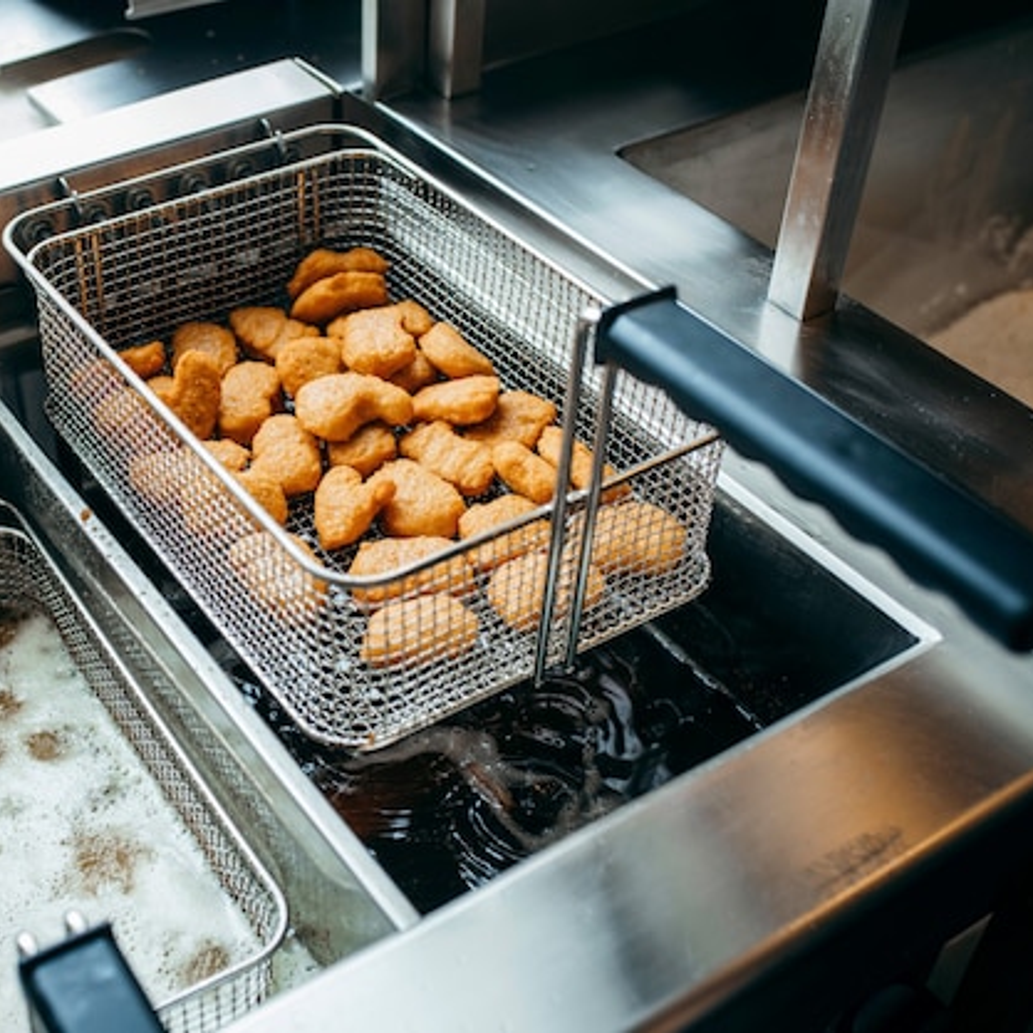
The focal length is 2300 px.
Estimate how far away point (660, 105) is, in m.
1.087
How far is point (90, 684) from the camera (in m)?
0.961
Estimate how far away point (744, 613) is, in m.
0.907
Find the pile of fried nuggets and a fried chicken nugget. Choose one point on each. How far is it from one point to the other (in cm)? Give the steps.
Pile of fried nuggets: at (380, 457), depth ≈ 93.7 cm
Fried chicken nugget: at (350, 405), depth ≈ 93.1 cm
Gap in the image plane ≈ 2.4 cm
Depth gap = 93.7 − 93.1 = 0.6 cm
Total distance = √(gap in the image plane² + depth gap²) = √(2.4² + 0.6²) = 2.5 cm
